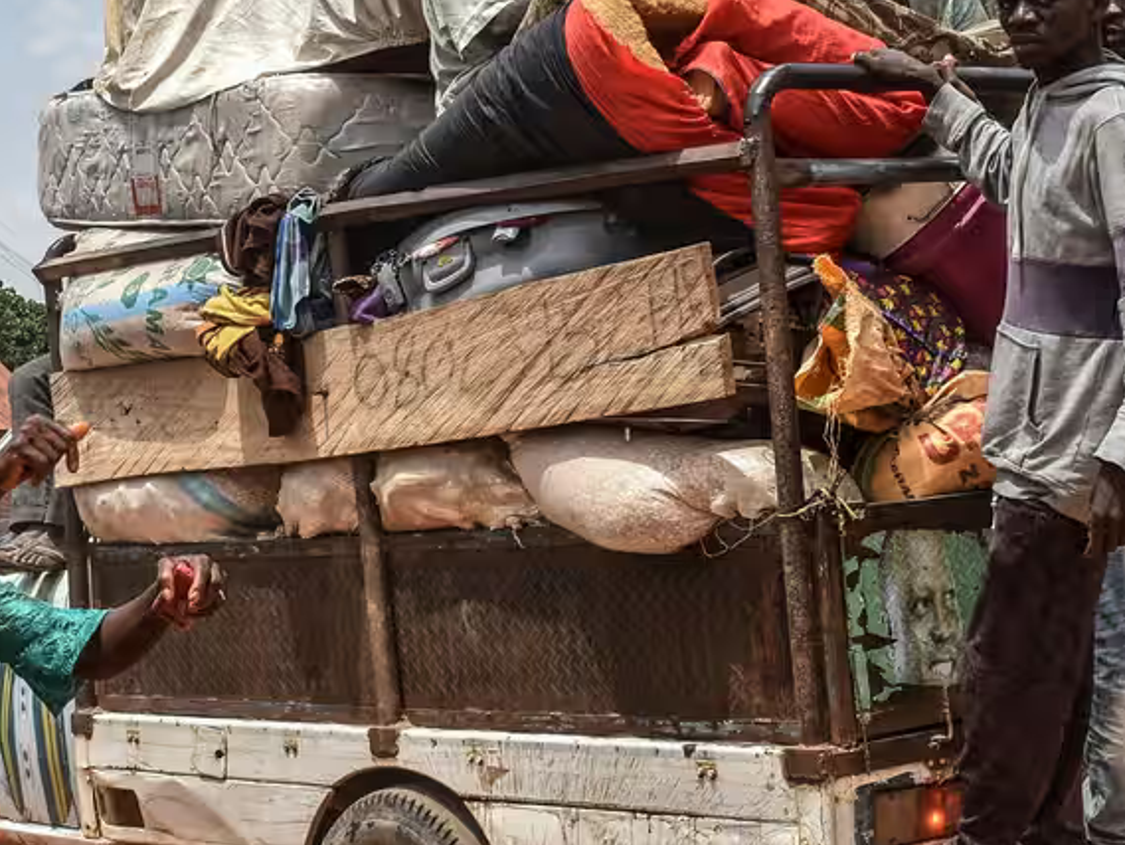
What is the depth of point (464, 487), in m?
4.750
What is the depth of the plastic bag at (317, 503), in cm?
513.3
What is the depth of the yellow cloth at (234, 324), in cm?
512.9
